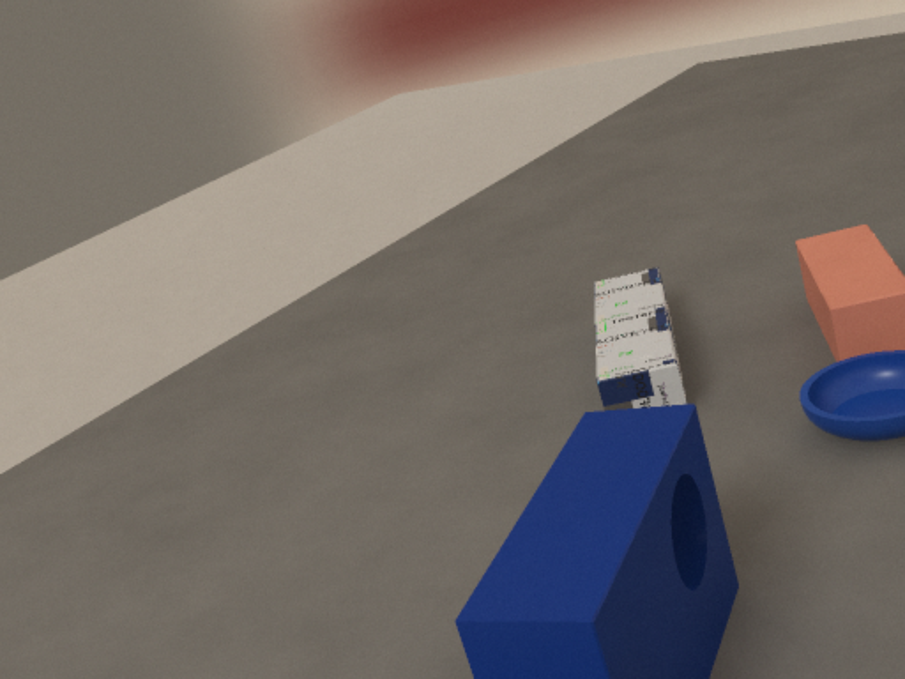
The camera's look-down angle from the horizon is 19°.
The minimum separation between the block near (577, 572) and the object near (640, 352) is 108 millimeters.
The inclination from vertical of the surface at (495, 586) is 90°.
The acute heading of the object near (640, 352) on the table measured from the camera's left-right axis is 84°.
